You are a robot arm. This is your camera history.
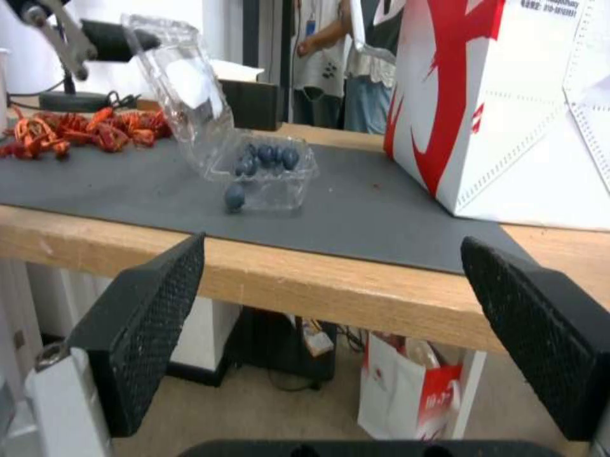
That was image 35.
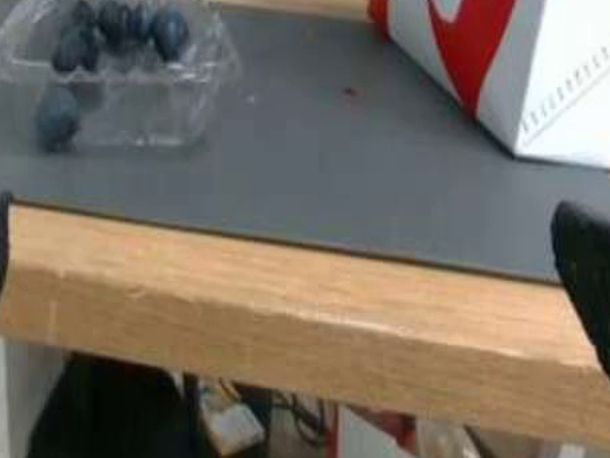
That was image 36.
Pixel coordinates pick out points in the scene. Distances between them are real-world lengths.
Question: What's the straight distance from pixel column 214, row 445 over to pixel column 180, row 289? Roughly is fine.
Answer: 106 cm.

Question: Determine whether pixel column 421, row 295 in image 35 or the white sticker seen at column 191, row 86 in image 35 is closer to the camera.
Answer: Pixel column 421, row 295 in image 35.

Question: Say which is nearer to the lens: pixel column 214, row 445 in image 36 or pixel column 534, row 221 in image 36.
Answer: Pixel column 534, row 221 in image 36.

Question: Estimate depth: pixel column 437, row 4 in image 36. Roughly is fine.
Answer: 41 cm.

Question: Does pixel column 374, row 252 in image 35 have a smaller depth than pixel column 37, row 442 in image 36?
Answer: Yep.

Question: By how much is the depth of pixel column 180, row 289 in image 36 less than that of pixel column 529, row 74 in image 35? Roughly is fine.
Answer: 9 cm.

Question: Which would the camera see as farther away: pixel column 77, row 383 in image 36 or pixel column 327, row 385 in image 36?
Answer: Pixel column 77, row 383 in image 36.

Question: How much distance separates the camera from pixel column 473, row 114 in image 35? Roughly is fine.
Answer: 30 cm.

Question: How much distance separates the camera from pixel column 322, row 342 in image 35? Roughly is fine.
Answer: 124 cm.

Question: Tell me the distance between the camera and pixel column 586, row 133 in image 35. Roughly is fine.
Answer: 31 cm.

